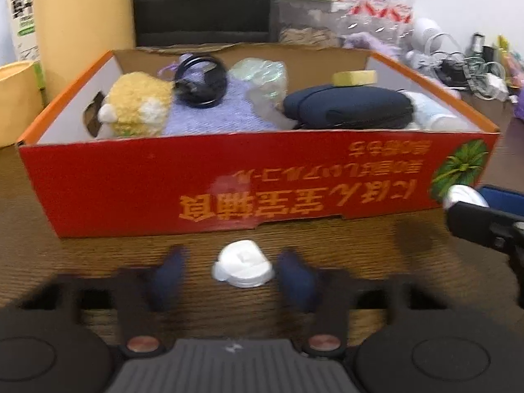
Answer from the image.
Tell me the width of the small white plastic clip at [243, 269] in the real world. (Unit: millimetres) Answer in JSON. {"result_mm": 31}
Find the real distance, not the image one, between the red cardboard box at [258, 183] and the small white plastic clip at [243, 269]. (Unit: millimetres) Answer in JSON. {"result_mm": 46}
